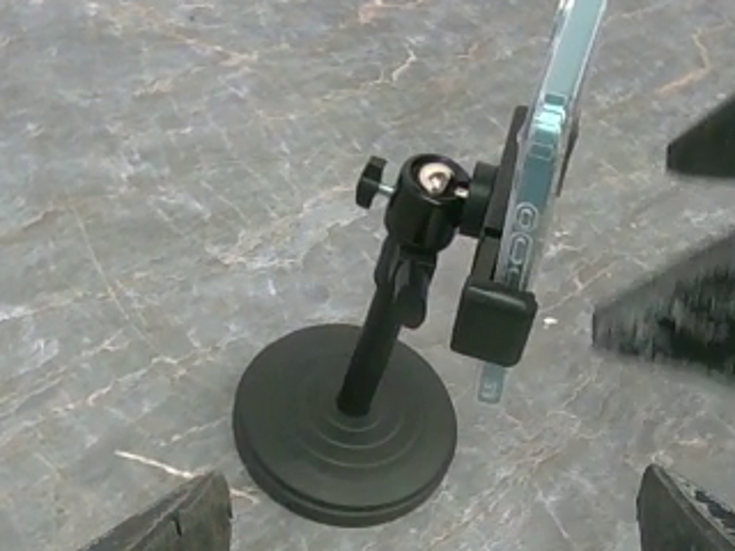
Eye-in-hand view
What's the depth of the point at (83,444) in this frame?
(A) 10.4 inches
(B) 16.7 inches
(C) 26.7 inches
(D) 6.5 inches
B
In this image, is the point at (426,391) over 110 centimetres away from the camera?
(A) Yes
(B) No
B
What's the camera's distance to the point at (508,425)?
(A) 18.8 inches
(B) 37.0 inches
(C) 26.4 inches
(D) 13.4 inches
A
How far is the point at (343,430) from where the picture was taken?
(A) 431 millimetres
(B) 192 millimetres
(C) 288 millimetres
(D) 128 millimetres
A
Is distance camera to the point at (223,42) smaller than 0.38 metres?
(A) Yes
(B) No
B
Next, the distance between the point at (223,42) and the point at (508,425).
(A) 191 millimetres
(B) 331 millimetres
B
